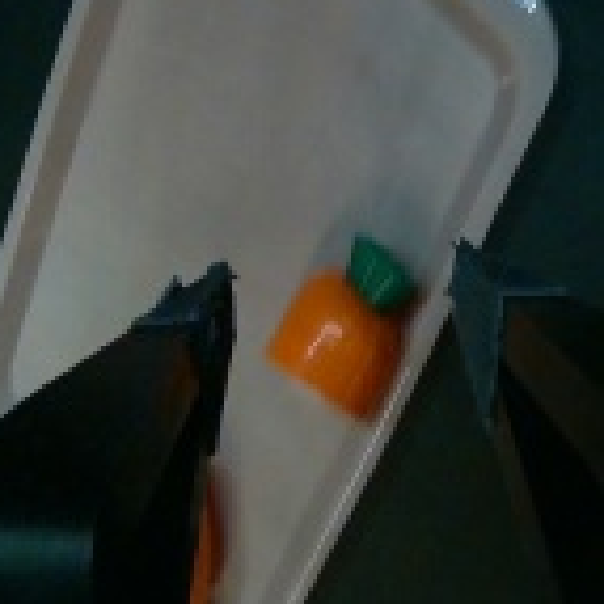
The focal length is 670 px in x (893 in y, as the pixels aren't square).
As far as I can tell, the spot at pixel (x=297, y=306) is 247mm from the camera.
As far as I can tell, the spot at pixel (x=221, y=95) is 258mm from the camera.
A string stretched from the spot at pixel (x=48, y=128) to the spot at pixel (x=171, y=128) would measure 59mm.
